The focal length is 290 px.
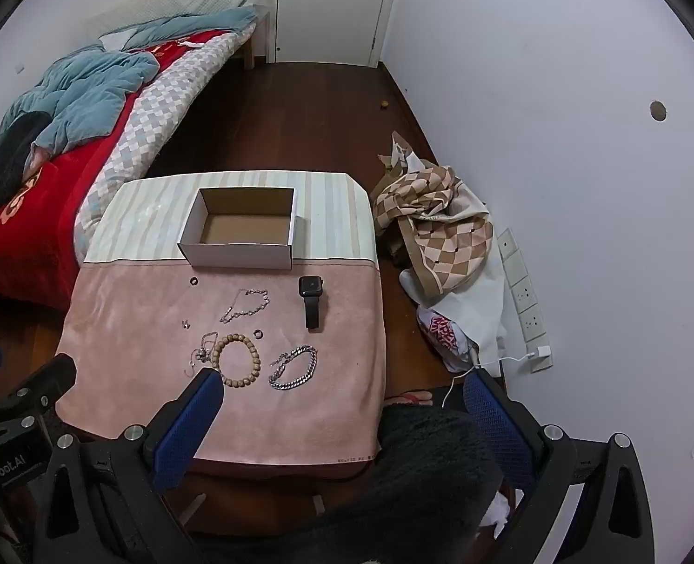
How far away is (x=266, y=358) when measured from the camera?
0.39 meters

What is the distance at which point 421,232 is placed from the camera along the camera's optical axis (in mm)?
902

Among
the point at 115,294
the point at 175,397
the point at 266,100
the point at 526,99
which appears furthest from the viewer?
the point at 266,100

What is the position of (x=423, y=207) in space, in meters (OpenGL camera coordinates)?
(0.238, 0.230, -0.847)

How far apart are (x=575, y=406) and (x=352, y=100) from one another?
1.90m

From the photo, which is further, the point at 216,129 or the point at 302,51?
the point at 302,51

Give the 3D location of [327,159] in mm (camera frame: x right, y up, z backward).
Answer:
(-91, 568, -1249)

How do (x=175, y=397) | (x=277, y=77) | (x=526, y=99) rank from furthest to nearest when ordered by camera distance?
(x=277, y=77) > (x=526, y=99) > (x=175, y=397)

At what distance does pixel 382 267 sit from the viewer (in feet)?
3.29

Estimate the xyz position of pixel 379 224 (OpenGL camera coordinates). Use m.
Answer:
(0.100, 0.176, -0.870)

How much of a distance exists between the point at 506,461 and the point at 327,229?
1.544 feet

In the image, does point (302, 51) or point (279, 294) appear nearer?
point (279, 294)

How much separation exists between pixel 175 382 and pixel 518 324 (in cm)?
85.8

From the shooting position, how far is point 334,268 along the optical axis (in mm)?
473

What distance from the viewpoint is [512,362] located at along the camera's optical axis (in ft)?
2.47

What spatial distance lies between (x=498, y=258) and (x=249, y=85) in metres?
1.88

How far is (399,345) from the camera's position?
88.5cm

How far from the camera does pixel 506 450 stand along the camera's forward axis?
70 mm

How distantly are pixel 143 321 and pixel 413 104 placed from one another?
170.1 centimetres

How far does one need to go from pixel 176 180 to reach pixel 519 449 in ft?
2.23

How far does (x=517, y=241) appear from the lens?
746mm

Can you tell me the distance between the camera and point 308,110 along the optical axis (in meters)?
1.44

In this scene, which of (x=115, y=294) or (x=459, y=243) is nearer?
(x=115, y=294)
